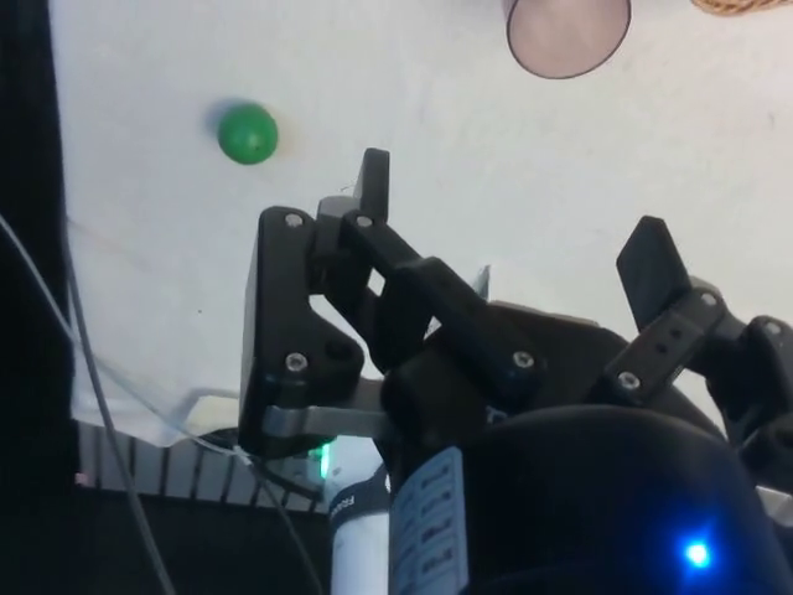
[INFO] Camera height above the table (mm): 503
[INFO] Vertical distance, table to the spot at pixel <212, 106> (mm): 0
